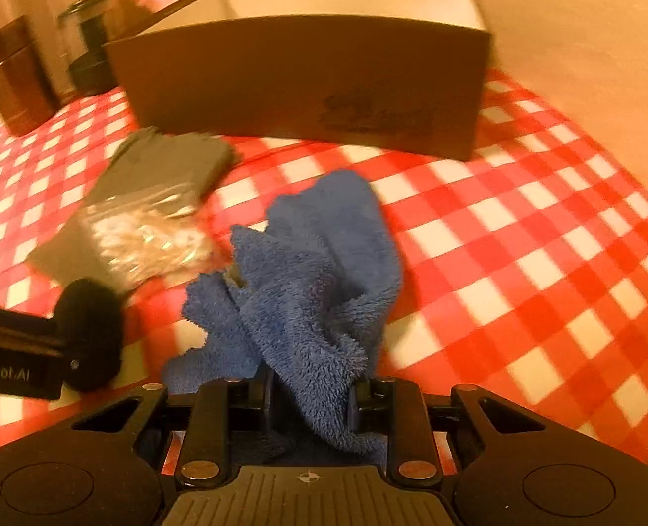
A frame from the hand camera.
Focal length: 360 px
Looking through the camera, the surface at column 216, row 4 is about 0.416 metres away.
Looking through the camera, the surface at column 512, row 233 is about 0.241 metres away.
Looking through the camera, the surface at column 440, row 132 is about 0.275 metres away.
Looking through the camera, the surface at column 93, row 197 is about 0.296 metres away.
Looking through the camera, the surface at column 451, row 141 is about 0.279 metres away.
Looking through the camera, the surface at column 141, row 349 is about 0.207 metres away.
